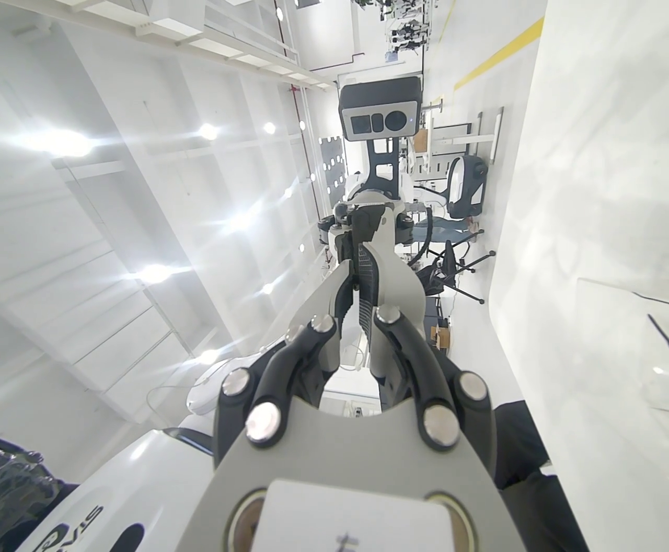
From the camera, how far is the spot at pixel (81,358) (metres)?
3.01
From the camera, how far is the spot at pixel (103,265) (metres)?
3.22
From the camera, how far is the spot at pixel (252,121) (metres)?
4.95
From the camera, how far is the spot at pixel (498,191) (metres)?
2.21
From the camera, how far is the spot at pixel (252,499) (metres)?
0.05
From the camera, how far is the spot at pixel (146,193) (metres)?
3.39
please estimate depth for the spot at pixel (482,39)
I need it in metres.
2.64
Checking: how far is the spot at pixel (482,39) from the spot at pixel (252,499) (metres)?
3.90
